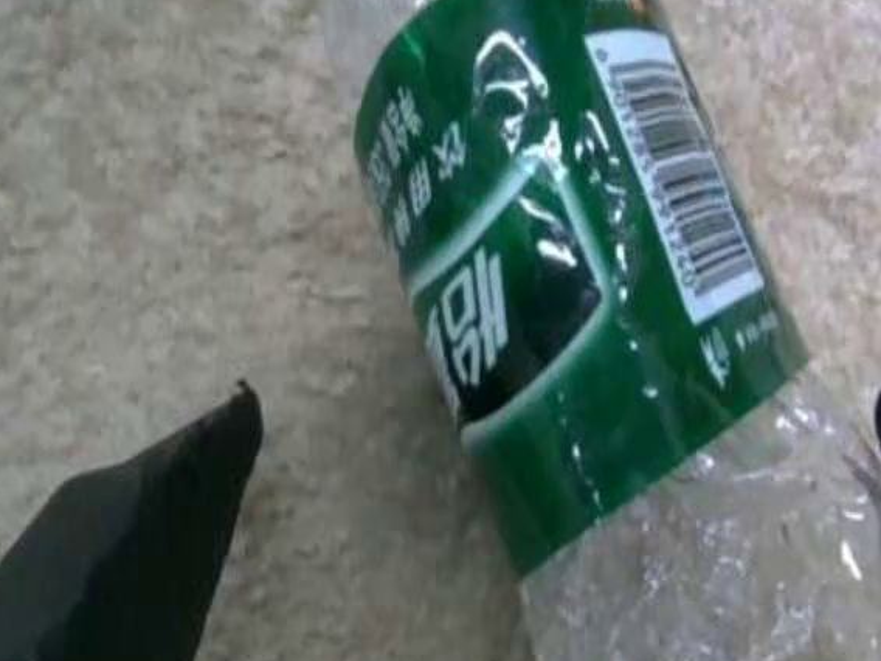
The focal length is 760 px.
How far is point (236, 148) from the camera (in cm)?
15.8
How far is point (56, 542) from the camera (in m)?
0.083
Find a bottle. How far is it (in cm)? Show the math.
Location: (735, 622)
Edges: (469, 451), (801, 342)
Apparent size = √((801 − 469)² + (451 − 342)²) = 349 px
Physical size ≈ 4.9 cm
Depth = focal length × physical size ÷ apparent size = 760 × 4.9 ÷ 349 = 10.7 cm
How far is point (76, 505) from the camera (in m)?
0.088
